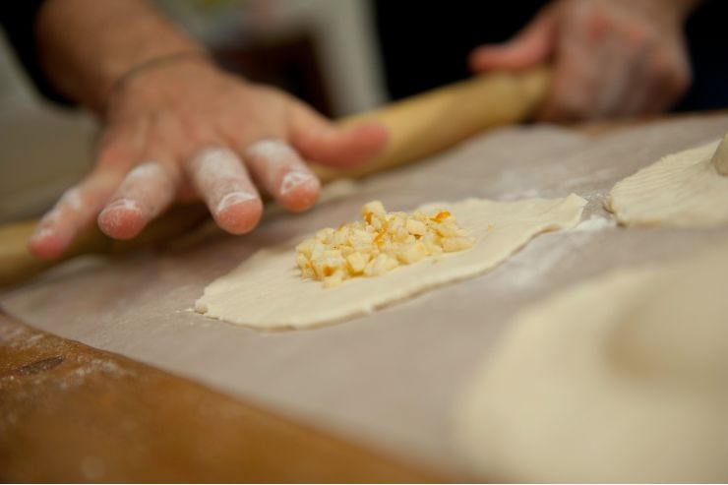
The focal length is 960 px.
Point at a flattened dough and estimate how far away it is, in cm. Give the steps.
Position in the image: (319, 306)
Opposite edges: (195, 309), (578, 214)
Apparent size = √((578 - 195)² + (309 - 214)²) = 395 px
Real size ≈ 16.3 cm
Distance = focal length · real size / apparent size = 960 · 16.3 / 395 = 39.6 cm
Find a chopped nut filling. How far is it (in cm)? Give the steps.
Position in the image: (379, 244)
Opposite edges: (296, 260), (465, 230)
Apparent size = √((465 - 296)² + (260 - 230)²) = 172 px
Real size ≈ 7.2 cm
Distance = focal length · real size / apparent size = 960 · 7.2 / 172 = 40.2 cm
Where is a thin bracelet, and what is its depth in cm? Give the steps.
Position in the image: (153, 66)
Opposite edges: (104, 96), (203, 50)
Apparent size = √((203 - 104)² + (96 - 50)²) = 109 px
Real size ≈ 6.2 cm
Distance = focal length · real size / apparent size = 960 · 6.2 / 109 = 54.6 cm
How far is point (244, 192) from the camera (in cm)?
44.0
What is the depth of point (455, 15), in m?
0.704
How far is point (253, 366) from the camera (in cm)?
35.4
